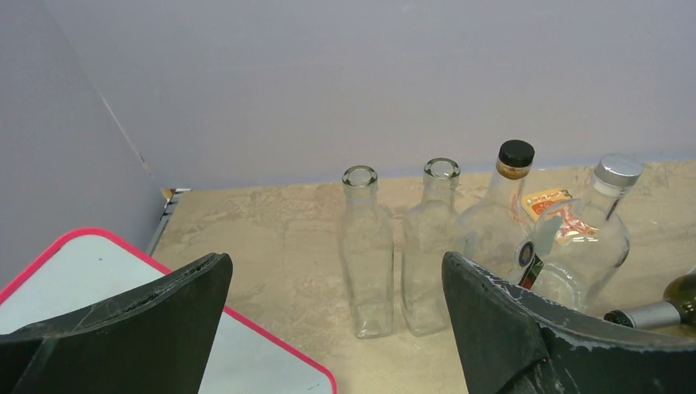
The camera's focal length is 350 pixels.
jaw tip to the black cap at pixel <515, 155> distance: 22.5 cm
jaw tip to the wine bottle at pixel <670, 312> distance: 44.3 cm
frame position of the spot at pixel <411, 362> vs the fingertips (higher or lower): lower
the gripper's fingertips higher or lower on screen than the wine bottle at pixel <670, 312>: higher
